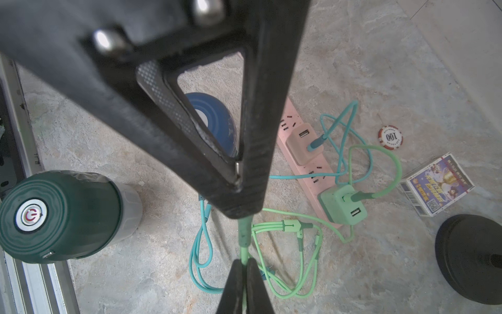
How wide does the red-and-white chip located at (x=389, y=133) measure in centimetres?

Maybe 4.2 cm.

